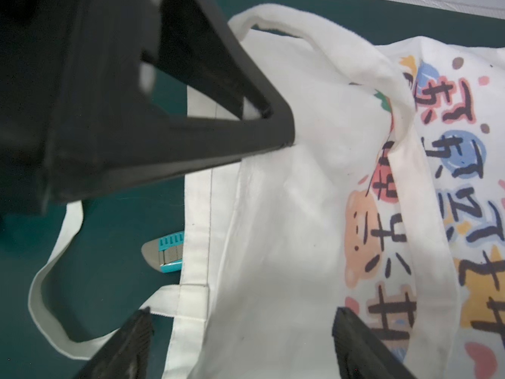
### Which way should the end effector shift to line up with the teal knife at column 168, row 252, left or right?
That's left.

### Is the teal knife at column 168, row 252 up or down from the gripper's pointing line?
It's down in the gripper's frame.

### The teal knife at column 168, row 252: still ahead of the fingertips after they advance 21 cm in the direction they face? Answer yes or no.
No

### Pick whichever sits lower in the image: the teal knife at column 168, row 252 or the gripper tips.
The gripper tips are lower in the image.

